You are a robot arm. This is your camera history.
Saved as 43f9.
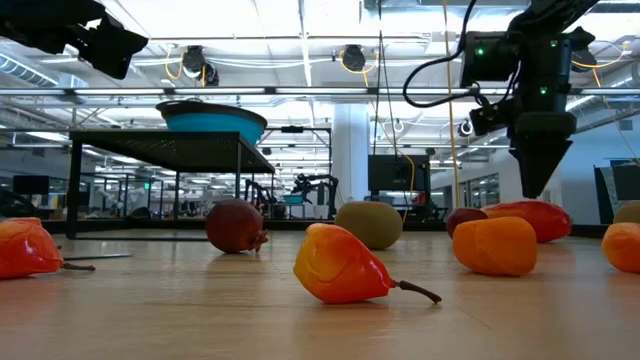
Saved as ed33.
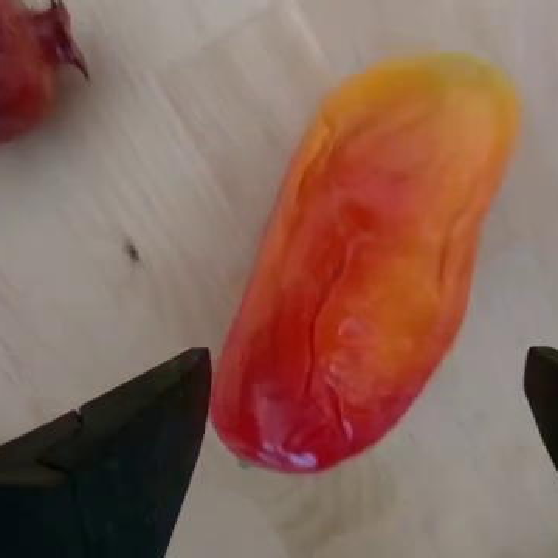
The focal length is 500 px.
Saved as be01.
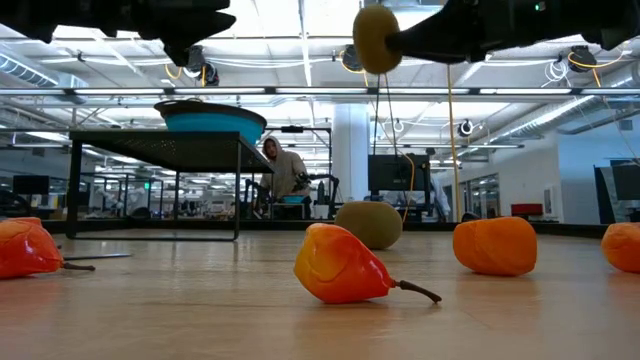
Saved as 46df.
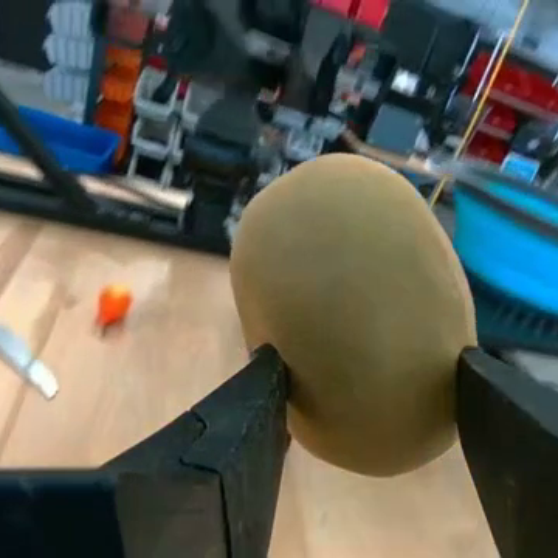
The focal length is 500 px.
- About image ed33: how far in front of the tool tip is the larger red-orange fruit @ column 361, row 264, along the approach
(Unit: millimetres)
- Looks like 23 millimetres.
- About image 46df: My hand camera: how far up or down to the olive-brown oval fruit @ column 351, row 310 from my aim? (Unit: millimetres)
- 17 millimetres up in the tool frame.
